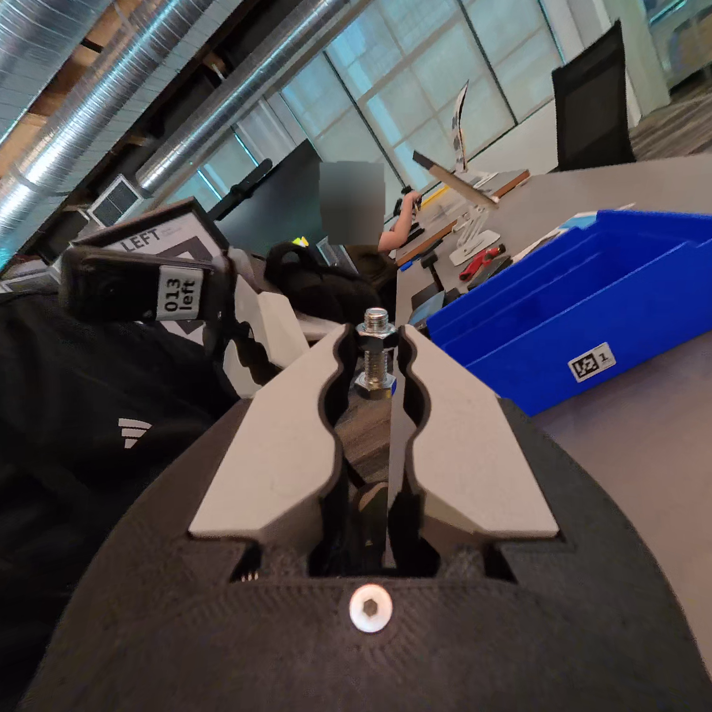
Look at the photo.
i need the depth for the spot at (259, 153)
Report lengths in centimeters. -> 454.4 centimeters
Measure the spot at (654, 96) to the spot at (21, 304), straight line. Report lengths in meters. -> 5.864 meters
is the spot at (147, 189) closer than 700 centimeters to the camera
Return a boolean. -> true
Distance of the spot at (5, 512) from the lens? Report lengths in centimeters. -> 23.7 centimeters
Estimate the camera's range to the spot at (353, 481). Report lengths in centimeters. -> 90.1 centimeters
